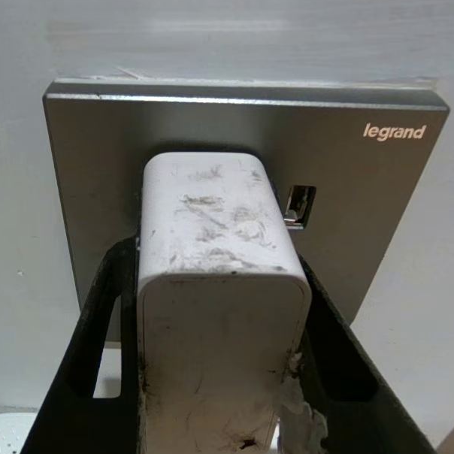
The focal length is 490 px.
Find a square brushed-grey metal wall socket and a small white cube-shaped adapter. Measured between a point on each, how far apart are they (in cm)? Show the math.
Square brushed-grey metal wall socket: pixel (342, 140), depth ≈ 11.2 cm
Small white cube-shaped adapter: pixel (222, 279), depth ≈ 9.0 cm
Offset across the image ≈ 4.4 cm
Depth offset = 11.2 - 9.0 = 2.2 cm
Total distance = sqrt(offset across the image^2 + depth offset^2) = sqrt(4.4^2 + 2.2^2) = 4.9 cm
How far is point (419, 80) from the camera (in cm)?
11.0
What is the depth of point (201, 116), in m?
0.111
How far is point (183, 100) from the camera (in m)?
0.108
